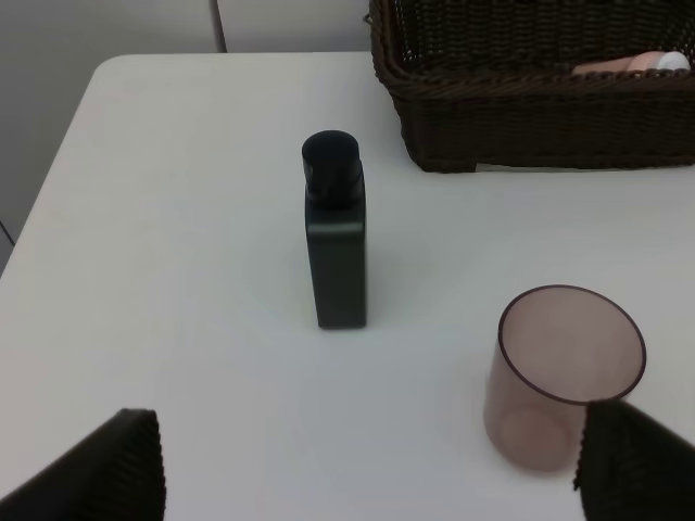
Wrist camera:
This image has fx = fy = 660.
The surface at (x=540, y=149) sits 50.3 centimeters from the camera.
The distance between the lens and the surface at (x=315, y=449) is 38.4 centimeters.
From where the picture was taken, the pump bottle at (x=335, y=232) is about 35.4 centimeters away.
